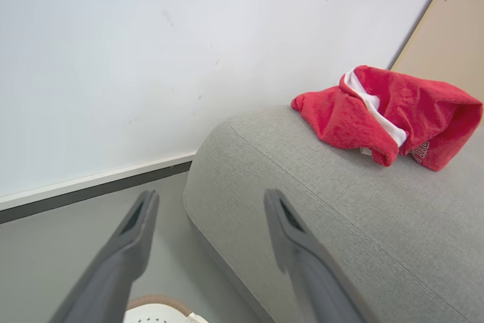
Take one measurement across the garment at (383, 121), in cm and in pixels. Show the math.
Physical size ≈ 13.4 cm
Edge pixels: (375, 161), (394, 72)
Apparent size = √((394 - 375)² + (161 - 72)²) = 91 px
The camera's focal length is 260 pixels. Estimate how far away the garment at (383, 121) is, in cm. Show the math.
Depth = focal length × physical size / apparent size = 260 × 13.4 / 91 = 38.3 cm
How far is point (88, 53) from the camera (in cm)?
47.6
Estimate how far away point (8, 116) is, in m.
0.457
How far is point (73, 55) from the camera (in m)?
0.464
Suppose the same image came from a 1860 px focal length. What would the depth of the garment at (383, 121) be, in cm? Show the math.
Depth = focal length × physical size / apparent size = 1860 × 13.4 / 91 = 273.9 cm
